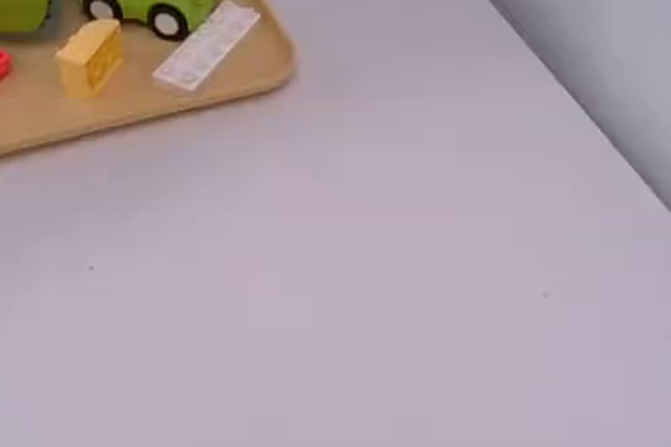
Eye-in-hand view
(1) length the yellow block seen at [91, 55] please
Round it. Don't use digits.
Solution: five centimetres
(2) In the real world, how wide is the yellow block seen at [91, 55]? Round it. Don't use digits.
Solution: four centimetres
